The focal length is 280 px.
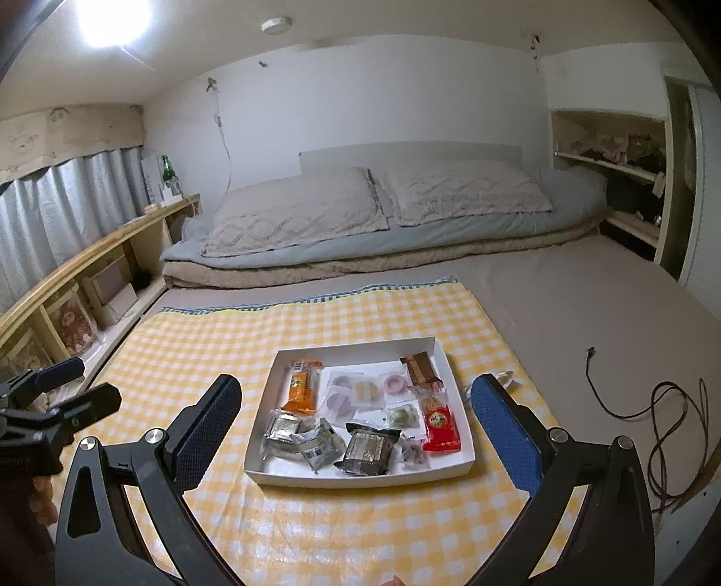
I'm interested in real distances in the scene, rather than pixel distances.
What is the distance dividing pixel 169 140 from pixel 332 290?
4.202 feet

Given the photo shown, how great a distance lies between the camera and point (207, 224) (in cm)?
111.5

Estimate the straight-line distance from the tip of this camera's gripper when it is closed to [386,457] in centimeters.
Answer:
29.6

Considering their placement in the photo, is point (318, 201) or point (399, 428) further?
point (318, 201)

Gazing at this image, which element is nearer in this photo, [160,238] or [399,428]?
[399,428]

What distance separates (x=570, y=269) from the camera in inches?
31.12

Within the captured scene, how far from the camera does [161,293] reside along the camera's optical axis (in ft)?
3.120

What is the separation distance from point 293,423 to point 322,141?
1.236 metres

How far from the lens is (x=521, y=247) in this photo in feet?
3.120

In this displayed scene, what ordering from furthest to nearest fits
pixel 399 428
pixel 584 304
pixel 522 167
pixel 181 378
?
pixel 522 167
pixel 584 304
pixel 181 378
pixel 399 428

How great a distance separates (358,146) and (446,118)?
476 mm

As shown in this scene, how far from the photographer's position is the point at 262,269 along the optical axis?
3.158 ft

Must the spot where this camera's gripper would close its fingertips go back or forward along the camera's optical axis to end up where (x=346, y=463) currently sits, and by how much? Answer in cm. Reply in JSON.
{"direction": "forward", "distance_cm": 21.7}

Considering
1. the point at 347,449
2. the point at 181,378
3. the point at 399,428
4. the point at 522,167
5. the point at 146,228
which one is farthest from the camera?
the point at 522,167

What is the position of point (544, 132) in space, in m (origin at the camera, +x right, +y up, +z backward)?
(1.097, 0.952, -1.109)

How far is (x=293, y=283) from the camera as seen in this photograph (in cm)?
96.6

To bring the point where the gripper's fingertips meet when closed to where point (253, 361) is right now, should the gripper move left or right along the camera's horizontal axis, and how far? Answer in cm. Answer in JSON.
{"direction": "left", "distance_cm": 23.3}

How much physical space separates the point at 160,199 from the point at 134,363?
1020 mm

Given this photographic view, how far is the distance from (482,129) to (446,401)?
136.9 centimetres

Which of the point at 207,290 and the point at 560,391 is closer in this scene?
the point at 560,391

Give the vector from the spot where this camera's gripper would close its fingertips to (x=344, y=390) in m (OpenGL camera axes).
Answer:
(-0.019, -0.136, -0.371)

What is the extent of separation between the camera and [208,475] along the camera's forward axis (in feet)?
1.146

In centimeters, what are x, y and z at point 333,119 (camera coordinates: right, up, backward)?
(-9.8, 85.2, -113.3)

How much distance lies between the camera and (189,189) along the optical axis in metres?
1.265

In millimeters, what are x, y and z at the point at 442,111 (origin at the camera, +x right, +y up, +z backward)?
(439, 923, -1104)

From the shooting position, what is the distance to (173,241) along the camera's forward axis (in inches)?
42.65

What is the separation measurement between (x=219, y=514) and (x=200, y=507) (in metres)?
0.039
